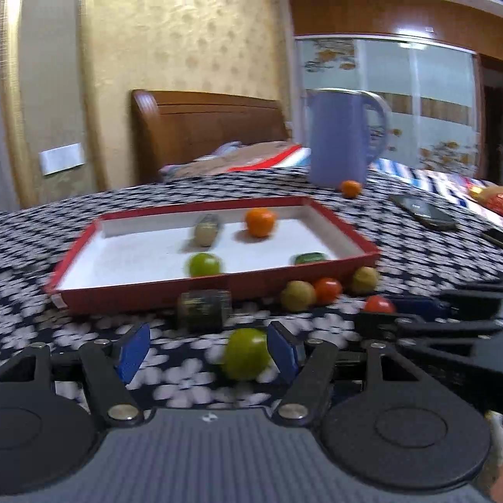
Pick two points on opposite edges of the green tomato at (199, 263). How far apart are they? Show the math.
Actual span ~ 3.1 cm
Edges: (188, 265), (221, 262)
Apparent span = sqrt((221 - 188)**2 + (265 - 262)**2) = 33 px
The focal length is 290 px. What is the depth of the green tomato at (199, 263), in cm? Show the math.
Distance = focal length * actual span / apparent span = 290 * 3.1 / 33 = 27.2 cm
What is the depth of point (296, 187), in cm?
60.9
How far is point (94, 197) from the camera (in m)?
0.661
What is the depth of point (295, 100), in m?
2.942
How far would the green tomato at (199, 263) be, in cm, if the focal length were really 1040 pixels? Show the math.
Distance = focal length * actual span / apparent span = 1040 * 3.1 / 33 = 97.7 cm
